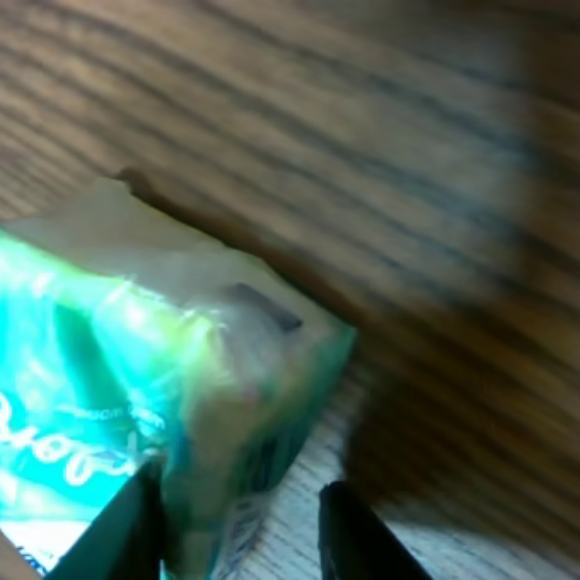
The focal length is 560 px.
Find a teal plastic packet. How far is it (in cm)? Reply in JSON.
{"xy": [164, 357], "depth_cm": 7.7}
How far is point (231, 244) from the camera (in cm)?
9.4
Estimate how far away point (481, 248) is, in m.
0.07
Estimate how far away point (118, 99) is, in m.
0.10
